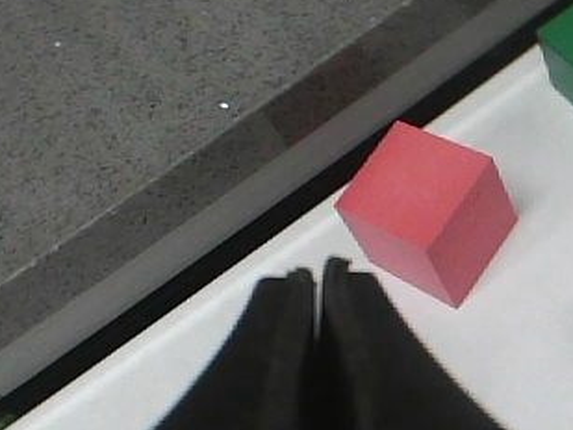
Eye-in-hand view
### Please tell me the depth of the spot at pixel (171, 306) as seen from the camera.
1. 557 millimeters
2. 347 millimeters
1.

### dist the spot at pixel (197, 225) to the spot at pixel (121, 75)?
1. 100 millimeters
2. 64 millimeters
1.

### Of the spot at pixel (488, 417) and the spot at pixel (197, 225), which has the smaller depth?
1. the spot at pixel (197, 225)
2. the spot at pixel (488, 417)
2.

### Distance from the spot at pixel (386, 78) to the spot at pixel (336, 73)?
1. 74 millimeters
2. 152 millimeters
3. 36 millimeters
3.

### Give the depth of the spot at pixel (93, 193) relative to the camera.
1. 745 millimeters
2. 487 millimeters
2.

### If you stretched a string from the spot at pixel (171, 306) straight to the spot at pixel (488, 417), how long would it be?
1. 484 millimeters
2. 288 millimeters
1.

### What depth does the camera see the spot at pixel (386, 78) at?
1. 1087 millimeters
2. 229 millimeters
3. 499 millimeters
3.

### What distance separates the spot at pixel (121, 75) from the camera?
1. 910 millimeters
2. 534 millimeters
2.

